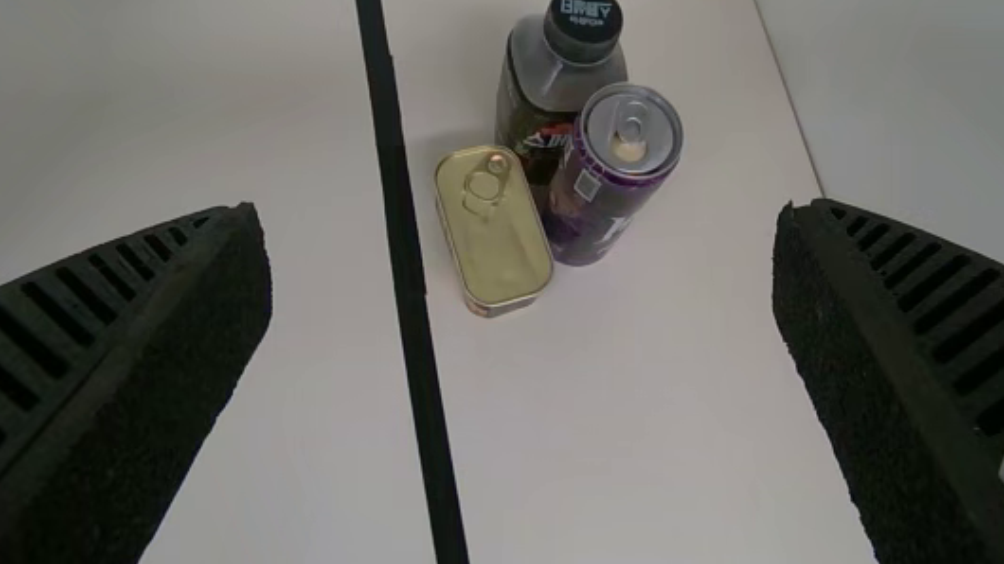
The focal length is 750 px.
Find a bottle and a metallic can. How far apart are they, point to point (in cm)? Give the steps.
Bottle: pixel (563, 53), depth ≈ 39.3 cm
Metallic can: pixel (484, 195), depth ≈ 46.4 cm
Gap across the image ≈ 9.2 cm
Depth gap = 46.4 - 39.3 = 7.1 cm
Total distance = √(gap across the image² + depth gap²) = √(9.2² + 7.1²) = 11.6 cm
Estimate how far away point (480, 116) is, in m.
0.537
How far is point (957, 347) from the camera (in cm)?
7.9
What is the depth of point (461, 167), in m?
0.467
